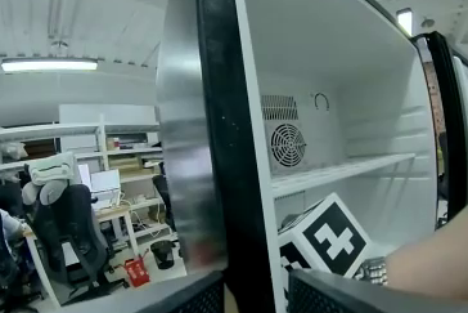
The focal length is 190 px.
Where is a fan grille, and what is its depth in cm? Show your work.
Location: (288, 146)
Edge pixels: (288, 124), (288, 166)
Size in pixels = 166 - 124 = 42 px
True size ≈ 8.0 cm
Distance from the camera = focal length · true size / size in pixels = 190 · 8.0 / 42 = 36.2 cm
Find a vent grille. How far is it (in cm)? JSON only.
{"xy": [277, 106], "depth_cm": 35.7}
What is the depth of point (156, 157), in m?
2.941
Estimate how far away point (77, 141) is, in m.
2.493
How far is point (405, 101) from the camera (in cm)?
30.0
